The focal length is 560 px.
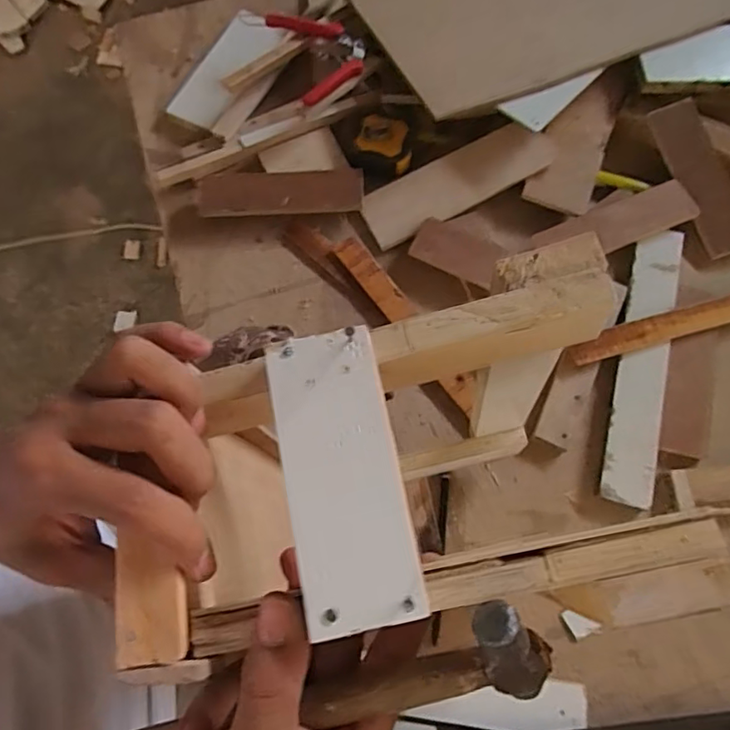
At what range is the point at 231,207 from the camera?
672mm

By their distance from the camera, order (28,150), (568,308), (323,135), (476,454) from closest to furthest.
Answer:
(568,308)
(476,454)
(323,135)
(28,150)

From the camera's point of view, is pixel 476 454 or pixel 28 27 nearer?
pixel 476 454

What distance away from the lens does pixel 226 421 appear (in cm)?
28.0

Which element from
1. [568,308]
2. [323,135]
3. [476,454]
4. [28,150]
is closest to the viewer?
[568,308]

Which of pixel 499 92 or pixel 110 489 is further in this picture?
pixel 499 92

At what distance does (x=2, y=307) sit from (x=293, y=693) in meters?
1.556

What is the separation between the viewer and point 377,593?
211mm

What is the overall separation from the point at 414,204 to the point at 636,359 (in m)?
0.306

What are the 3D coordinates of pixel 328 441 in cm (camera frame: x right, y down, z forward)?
(-1.5, 3.1, 22.8)

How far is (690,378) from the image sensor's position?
630mm

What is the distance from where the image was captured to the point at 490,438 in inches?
21.62

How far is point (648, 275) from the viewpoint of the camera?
66.3cm

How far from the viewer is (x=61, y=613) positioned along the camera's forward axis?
0.346 metres

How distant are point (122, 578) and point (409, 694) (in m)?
0.127

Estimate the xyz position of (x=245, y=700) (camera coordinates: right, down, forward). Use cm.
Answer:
(-4.4, 12.3, 21.0)

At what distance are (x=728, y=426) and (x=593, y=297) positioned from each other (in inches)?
19.10

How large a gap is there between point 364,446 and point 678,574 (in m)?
0.127

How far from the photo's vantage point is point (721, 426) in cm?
62.4

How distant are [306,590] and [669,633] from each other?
0.513m

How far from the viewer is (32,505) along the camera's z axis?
0.222 metres

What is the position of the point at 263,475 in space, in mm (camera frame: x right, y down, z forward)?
(-73, 79, 406)
